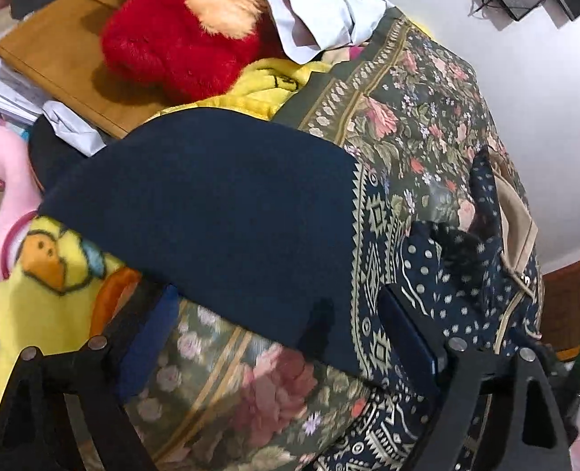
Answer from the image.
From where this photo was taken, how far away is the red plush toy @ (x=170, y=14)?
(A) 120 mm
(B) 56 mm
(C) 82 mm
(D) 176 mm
D
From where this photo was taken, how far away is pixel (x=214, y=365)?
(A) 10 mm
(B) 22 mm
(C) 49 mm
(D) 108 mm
D
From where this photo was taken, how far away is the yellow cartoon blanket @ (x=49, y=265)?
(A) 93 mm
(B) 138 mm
A
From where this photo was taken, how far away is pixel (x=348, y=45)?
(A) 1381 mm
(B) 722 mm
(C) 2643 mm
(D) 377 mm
D
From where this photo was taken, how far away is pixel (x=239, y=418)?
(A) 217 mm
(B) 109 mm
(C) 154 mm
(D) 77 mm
B
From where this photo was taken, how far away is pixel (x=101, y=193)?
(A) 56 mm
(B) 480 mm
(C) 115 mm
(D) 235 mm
C
